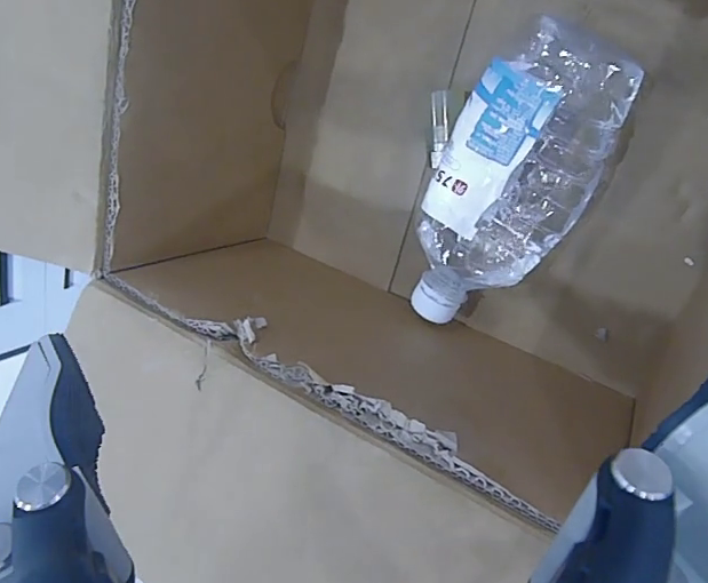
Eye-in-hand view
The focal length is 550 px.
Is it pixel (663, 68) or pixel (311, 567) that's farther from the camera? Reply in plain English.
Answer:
Measured from the camera, the farther of pixel (663, 68) and pixel (311, 567) is pixel (663, 68).
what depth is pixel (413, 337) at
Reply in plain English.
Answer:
The distance between the lens and pixel (413, 337) is 13.3 inches.
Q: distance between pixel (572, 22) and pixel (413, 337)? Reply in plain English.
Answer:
The direct distance between pixel (572, 22) and pixel (413, 337) works out to 8.1 inches.
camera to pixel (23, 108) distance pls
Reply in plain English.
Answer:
Pixel (23, 108) lies at roughly 11.2 inches from the camera.
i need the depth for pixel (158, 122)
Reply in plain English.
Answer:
From the look of it, pixel (158, 122) is 12.2 inches from the camera.
